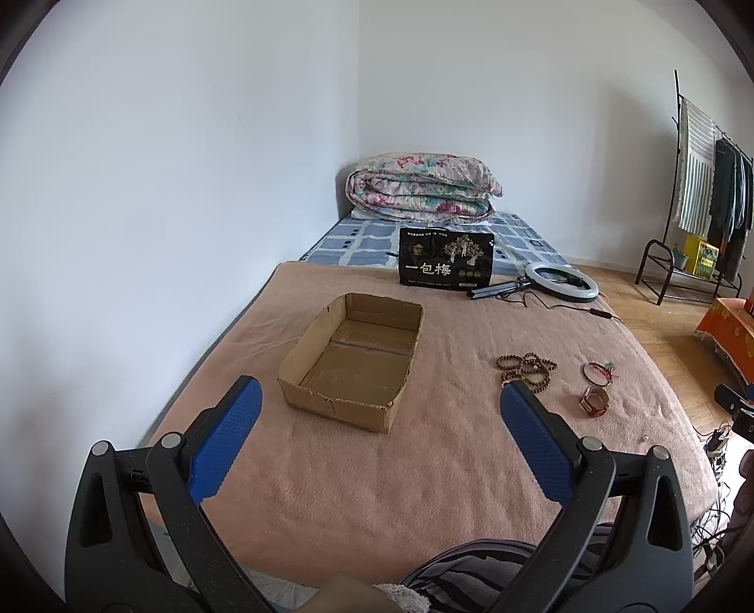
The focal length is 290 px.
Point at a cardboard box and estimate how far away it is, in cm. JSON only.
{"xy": [347, 371], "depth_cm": 46.9}
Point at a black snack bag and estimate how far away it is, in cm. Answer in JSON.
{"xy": [438, 258], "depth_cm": 70.5}
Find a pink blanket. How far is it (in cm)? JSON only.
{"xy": [318, 496], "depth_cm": 28.2}
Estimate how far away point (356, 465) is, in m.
0.325
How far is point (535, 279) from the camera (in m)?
0.747
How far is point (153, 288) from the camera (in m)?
0.363
